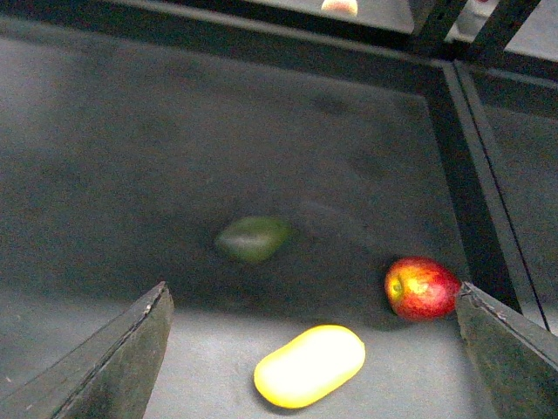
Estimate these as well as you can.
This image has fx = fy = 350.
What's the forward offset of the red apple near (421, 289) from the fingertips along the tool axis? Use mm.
approximately 214 millimetres
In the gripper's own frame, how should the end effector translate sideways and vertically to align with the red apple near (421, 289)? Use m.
right by 0.148 metres; down by 0.194 metres
